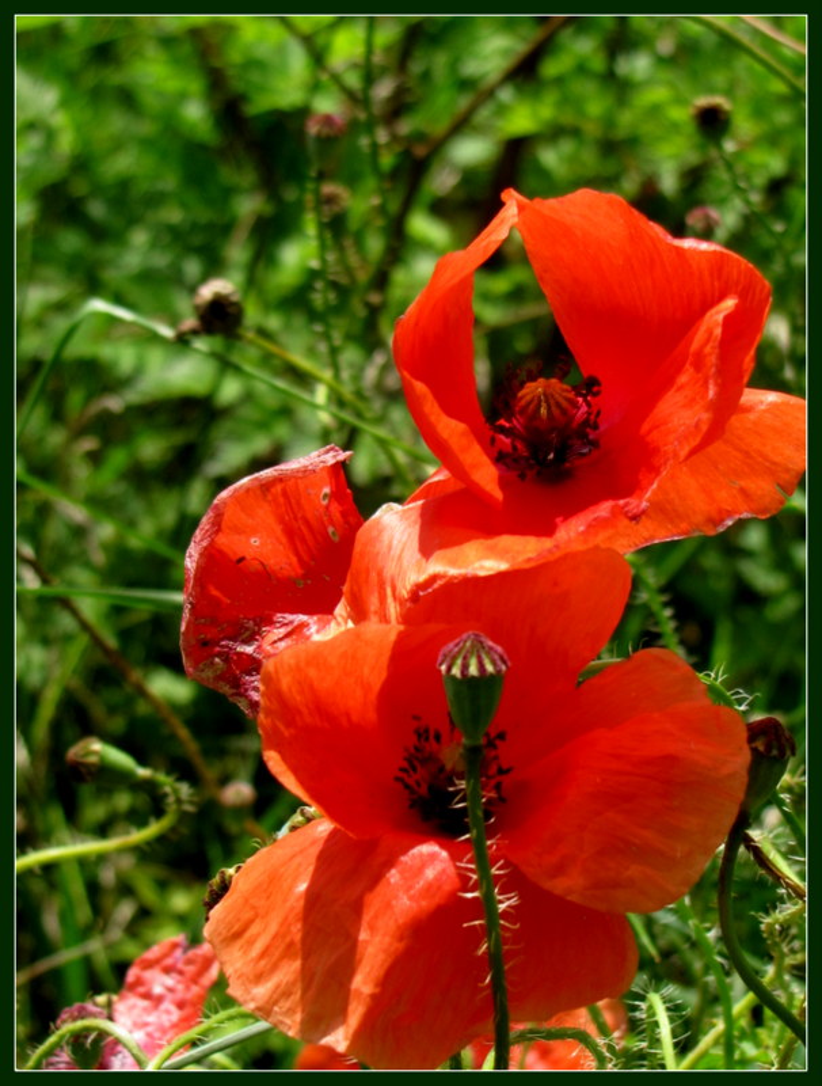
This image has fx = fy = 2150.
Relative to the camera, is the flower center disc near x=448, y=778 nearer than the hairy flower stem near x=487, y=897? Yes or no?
No.
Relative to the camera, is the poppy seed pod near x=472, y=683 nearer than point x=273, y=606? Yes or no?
Yes.
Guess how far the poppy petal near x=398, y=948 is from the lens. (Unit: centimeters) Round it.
It's roughly 30 centimeters from the lens.
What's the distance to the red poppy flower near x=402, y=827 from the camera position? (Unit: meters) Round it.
0.32 meters from the camera.
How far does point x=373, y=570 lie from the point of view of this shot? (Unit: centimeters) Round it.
Looks like 32 centimeters.
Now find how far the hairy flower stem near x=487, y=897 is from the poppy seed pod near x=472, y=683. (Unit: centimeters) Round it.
Roughly 3 centimeters.
